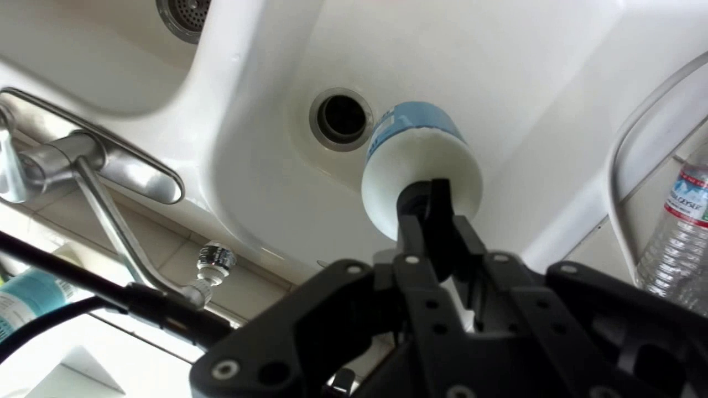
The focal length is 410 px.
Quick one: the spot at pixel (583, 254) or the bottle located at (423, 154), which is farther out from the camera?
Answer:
spot at pixel (583, 254)
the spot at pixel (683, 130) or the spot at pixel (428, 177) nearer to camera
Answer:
spot at pixel (428, 177)
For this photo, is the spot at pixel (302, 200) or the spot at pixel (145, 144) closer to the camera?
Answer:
spot at pixel (145, 144)
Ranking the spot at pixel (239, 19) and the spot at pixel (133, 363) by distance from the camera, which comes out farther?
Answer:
spot at pixel (133, 363)
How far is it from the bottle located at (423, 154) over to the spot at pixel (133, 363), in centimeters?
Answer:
56.1
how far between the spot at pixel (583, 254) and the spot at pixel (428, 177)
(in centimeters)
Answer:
37.4
